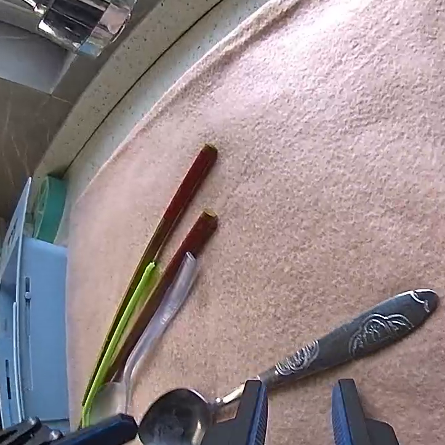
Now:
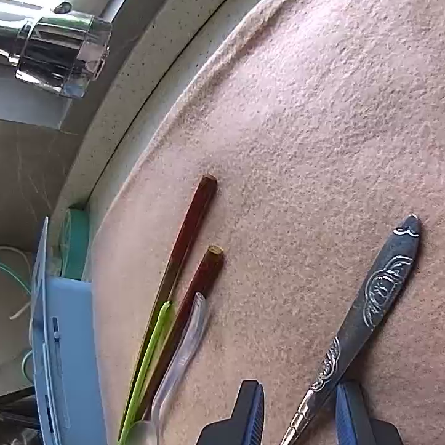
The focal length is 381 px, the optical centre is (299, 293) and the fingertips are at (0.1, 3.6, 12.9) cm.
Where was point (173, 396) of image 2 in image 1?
[148, 356]
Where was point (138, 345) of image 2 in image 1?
[114, 306]
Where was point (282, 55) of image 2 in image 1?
[295, 43]
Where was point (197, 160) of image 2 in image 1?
[198, 131]
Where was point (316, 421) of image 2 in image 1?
[300, 379]
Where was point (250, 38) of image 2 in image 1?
[266, 25]
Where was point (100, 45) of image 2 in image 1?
[124, 10]
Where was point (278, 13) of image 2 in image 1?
[296, 7]
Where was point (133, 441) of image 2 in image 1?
[100, 404]
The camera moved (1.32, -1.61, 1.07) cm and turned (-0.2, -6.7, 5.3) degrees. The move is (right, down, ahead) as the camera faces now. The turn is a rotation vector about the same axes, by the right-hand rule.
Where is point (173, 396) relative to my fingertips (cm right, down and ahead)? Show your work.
Match in image 1: (148, 356)
Lens distortion: large, but it mostly cancels out here
Corrected for the turn = (148, 356) rotated by (0.2, 6.7, -5.3) degrees = (204, 363)
Parallax in y = 363 - 396 = -33 px
Pixels from centre = 363 - 293 = 70 px
Depth = (focal length · move down - pixels from centre · move ahead) / parallax = (381 · (-1.61) - 70 · 1.07) / (-33) = (-613.41 - 74.9) / (-33) = -688.31 / (-33) = 20.9 cm
Right of the camera ≈ -7.4 cm
Down from the camera ≈ 6.0 cm
Offset = (right, down, depth) - fingertips = (-7.4, 6.0, 20.9) - (0.1, 3.6, 12.9) = (-7.5, 2.4, 8.0) cm
Would closing now pinch that exact spot? no
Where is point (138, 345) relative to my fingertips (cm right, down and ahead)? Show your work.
Match in image 1: (114, 306)
Lens distortion: too large to triangulate
Depth by eye ≈ 23.8 cm
Right of the camera ≈ -10.8 cm
Down from the camera ≈ 3.5 cm
Offset = (right, down, depth) - fingertips = (-10.8, 3.5, 23.8) - (0.1, 3.6, 12.9) = (-10.9, -0.1, 10.9) cm
Would closing now pinch that exact spot? no
